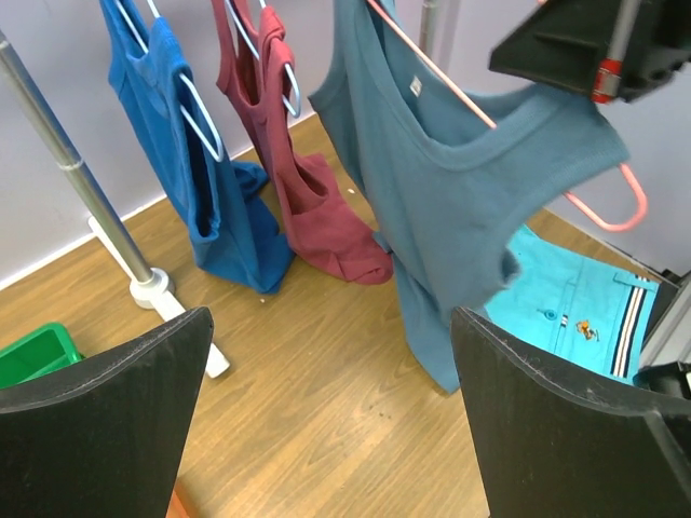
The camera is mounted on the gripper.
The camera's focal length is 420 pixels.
1. what is distance of the point at (456, 419) to the camera
Roughly is fine.
approx. 0.54 m
2. Which of the point at (110, 418) and the point at (217, 52) is the camera farther from?
the point at (217, 52)
3. Distance from camera: which is greater, the point at (346, 133) or the point at (19, 426)?
the point at (346, 133)
4. How far into the scene is the point at (590, 301), counting from the camera? Roughly is fine.
approx. 0.61 m
5. I want to know how far the point at (545, 487) is from the point at (456, 419). Roughly is fine.
approx. 0.50 m
6. What's the camera's distance to the point at (545, 487)? Roughly is fine.
approx. 0.08 m
7. What's the straight distance from the point at (346, 133) over to the point at (110, 418)? Roughly is fine.
approx. 0.44 m
